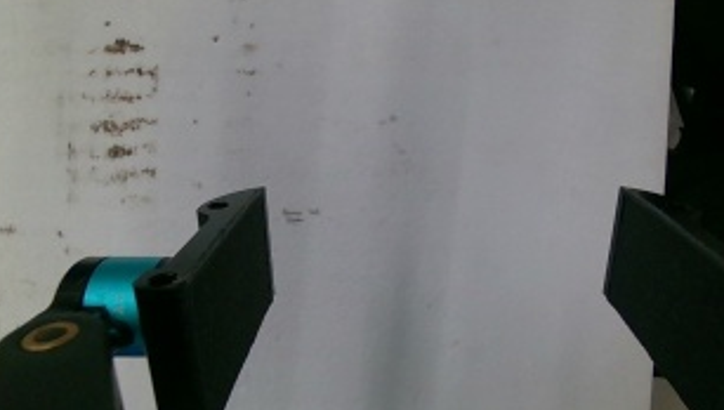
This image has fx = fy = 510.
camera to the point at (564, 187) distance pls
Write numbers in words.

twenty-two centimetres

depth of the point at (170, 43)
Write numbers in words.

twenty-three centimetres

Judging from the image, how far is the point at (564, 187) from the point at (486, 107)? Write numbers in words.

five centimetres

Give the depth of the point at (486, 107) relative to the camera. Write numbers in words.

twenty-two centimetres

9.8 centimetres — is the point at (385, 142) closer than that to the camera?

no

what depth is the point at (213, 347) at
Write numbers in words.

eight centimetres

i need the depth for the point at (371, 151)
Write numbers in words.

twenty-two centimetres

